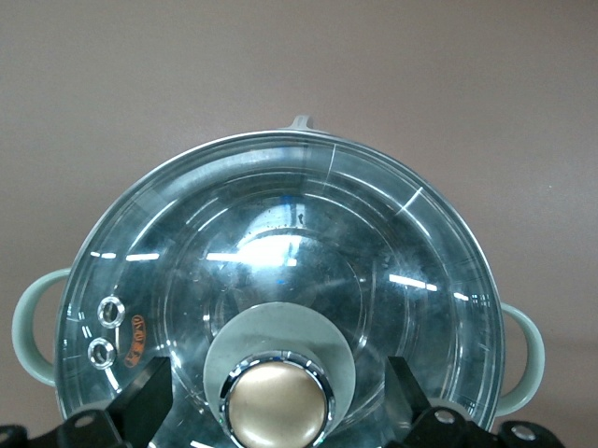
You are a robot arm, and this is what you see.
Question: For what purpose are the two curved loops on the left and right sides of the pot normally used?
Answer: They are handles normally used for lifting and carrying the pot.

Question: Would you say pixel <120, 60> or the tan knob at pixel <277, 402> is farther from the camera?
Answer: pixel <120, 60>

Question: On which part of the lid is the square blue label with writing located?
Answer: The label is orange and oval.

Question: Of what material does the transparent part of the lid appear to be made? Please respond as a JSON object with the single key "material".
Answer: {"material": "glass"}

